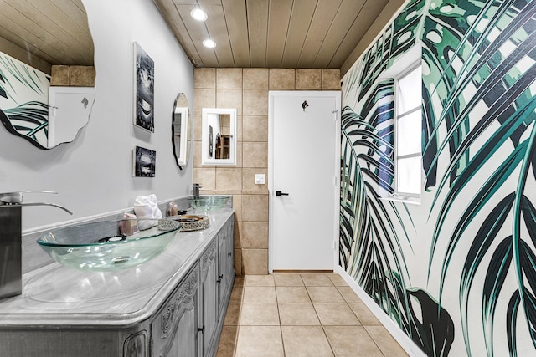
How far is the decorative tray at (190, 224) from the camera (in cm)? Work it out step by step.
Opposite edges: (171, 218), (209, 217)
Physical size ≈ 23.9 cm
Apparent size = √((209 − 171)² + (218 − 217)²) = 38 px
Focal length ≈ 270 px
Distance from the camera = focal length × physical size / apparent size = 270 × 23.9 / 38 = 169.8 cm
